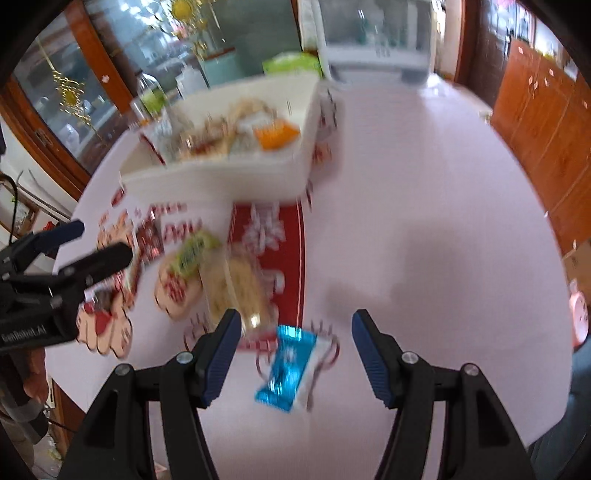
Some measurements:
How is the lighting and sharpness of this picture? Fairly bright, slightly soft focus
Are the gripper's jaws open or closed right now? Open
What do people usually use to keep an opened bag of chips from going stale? A bag clip
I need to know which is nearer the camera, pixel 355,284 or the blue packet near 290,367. The blue packet near 290,367 is closest.
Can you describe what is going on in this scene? A black gripper is reaching over a table with a white cloth that has red festive decorations. Several small snack-like packets lie on the cloth, including a shiny blue one near the gripper, and a white bin holding more items sits farther back. Wooden cabinets are visible to the right and a wood-framed glass cabinet to the left.
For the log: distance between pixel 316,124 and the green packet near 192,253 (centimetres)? Around 25.4 cm, point to point.
